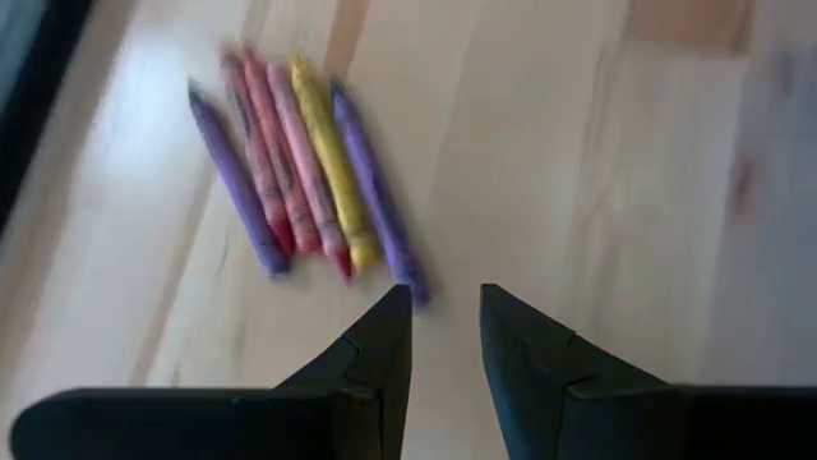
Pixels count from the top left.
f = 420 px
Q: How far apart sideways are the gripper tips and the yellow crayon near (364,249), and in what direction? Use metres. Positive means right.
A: -0.026
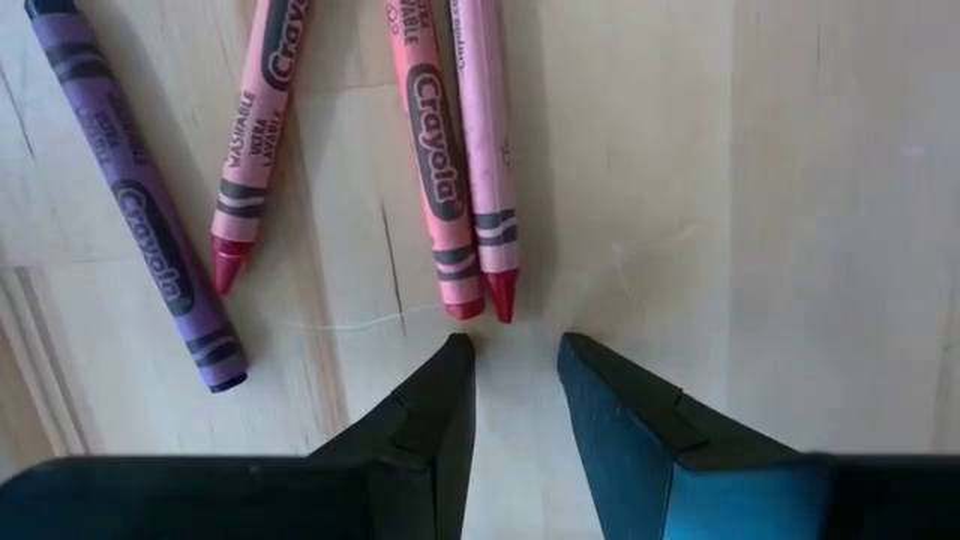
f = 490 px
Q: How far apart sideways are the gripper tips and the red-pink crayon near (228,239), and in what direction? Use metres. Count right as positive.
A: -0.062
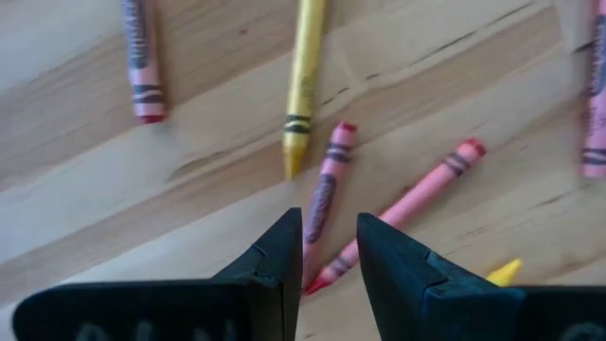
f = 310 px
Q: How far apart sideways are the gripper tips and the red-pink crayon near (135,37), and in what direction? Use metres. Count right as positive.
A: -0.072
